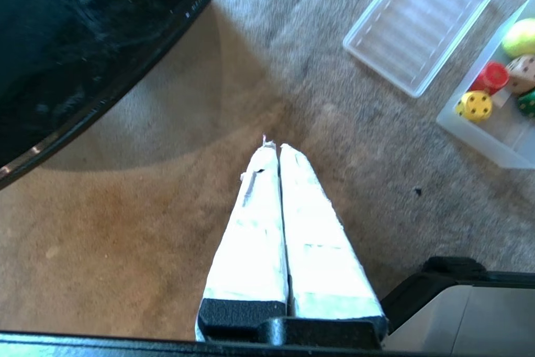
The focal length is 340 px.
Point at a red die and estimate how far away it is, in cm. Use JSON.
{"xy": [492, 79], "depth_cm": 61.7}
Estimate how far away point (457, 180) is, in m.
0.652
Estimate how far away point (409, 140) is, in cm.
66.2
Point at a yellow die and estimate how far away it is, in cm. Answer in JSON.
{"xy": [473, 108], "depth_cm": 61.0}
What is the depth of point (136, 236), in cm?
65.3
